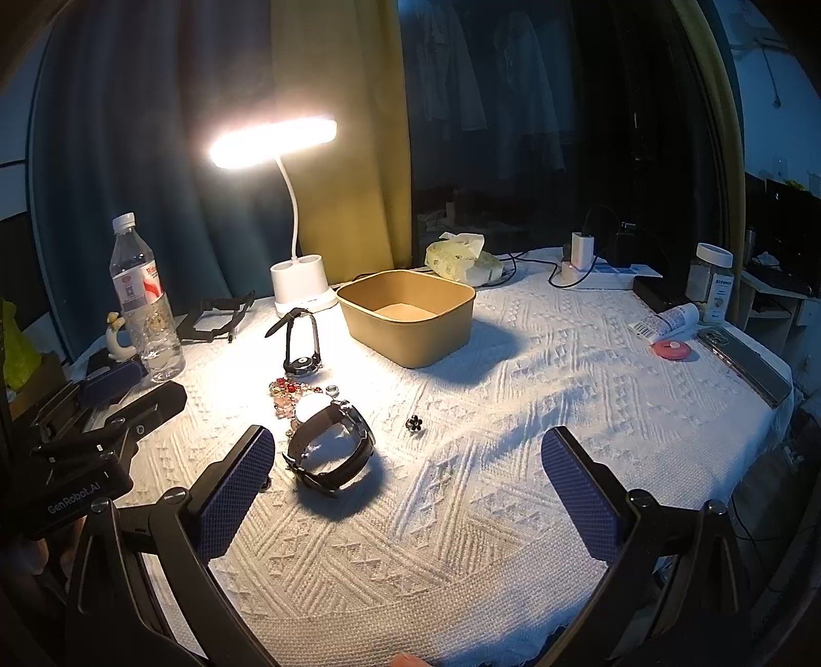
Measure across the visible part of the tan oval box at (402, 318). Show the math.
Real span: about 14.7 cm
Edges: (342, 309), (470, 328)
Span in pixels = sqrt((470 - 342)^2 + (328 - 309)^2) = 129 px
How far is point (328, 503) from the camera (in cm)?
18.8
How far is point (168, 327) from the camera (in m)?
0.33
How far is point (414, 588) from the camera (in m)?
0.13
